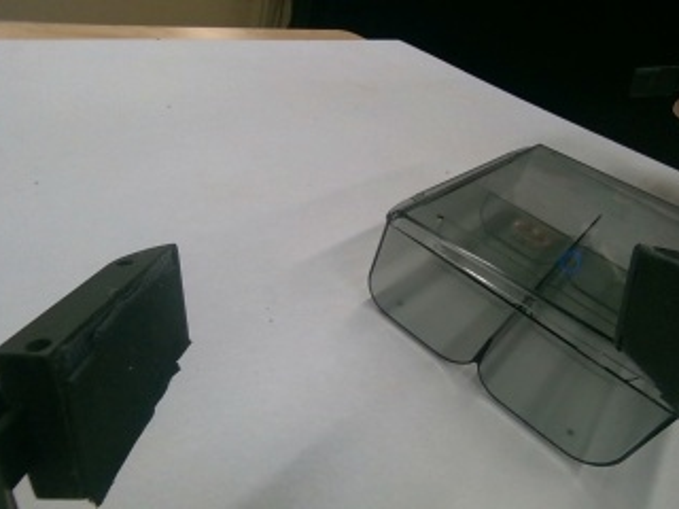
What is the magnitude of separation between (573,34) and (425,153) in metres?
0.694

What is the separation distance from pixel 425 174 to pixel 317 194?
103 mm

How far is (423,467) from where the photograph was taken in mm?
159

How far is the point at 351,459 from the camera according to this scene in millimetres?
155

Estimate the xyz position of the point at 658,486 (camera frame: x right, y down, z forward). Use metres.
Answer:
(0.126, 0.091, 0.176)

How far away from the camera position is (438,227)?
194 millimetres

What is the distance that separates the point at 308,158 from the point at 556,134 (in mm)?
346

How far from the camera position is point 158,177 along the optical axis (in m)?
0.260

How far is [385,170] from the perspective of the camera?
1.110ft

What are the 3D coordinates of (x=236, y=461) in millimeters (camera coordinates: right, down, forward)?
(-32, 65, 145)

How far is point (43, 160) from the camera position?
0.246 meters

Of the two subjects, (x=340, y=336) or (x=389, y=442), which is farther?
(x=340, y=336)

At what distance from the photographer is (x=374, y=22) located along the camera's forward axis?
1246 mm

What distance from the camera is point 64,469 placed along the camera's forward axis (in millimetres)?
62

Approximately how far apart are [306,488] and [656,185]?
0.491 meters

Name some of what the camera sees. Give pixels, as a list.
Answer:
- box (527, 276)

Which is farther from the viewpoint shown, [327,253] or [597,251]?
[597,251]

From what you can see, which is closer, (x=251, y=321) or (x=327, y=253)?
(x=251, y=321)
